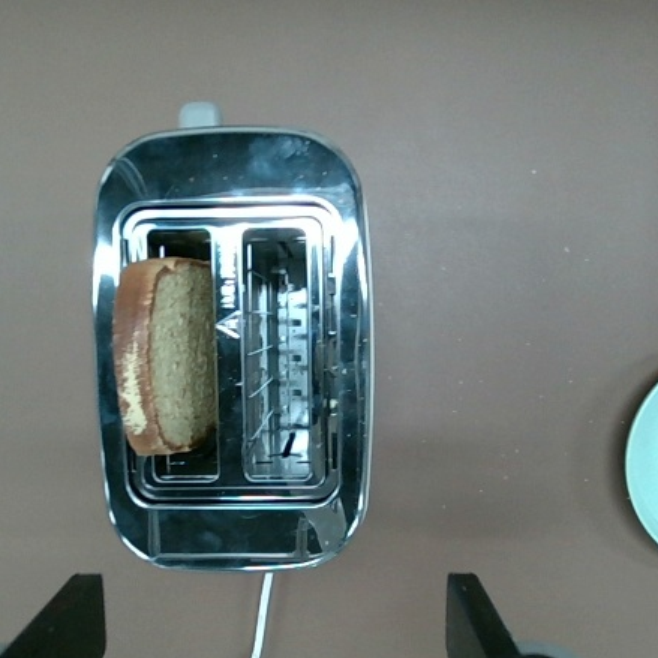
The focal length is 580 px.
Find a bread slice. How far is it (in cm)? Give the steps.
Position in the image: (164, 315)
Opposite edges: (162, 258), (167, 453)
Size in pixels = √((167 − 162)² + (453 − 258)²) = 195 px
Real size ≈ 9.9 cm
Distance = focal length × real size ÷ size in pixels = 580 × 9.9 ÷ 195 = 29.4 cm
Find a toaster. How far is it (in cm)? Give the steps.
Position in the image: (254, 201)
Opposite edges: (233, 128), (233, 568)
Size in pixels = 568 − 128 = 440 px
Real size ≈ 24.2 cm
Distance = focal length × real size ÷ size in pixels = 580 × 24.2 ÷ 440 = 31.9 cm
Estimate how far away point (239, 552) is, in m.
0.325
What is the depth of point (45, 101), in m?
0.489
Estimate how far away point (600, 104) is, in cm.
47.9
